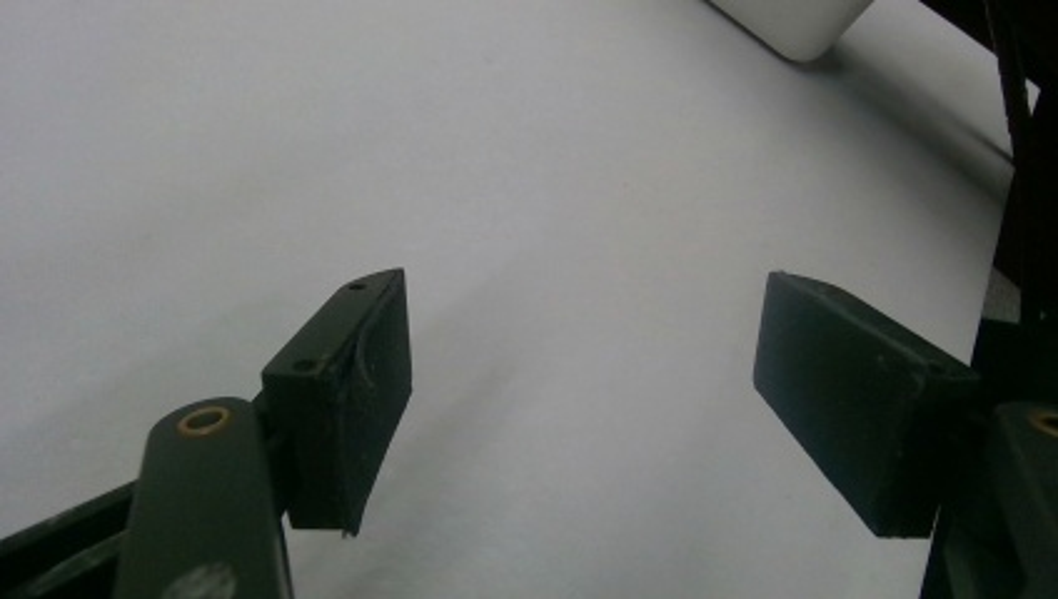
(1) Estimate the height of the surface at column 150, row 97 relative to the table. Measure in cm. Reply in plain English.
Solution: Its height is 0.0 cm.
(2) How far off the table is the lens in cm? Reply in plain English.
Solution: It's 15.2 cm up.
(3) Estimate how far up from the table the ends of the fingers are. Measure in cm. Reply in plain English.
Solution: I'd estimate 6.2 cm.
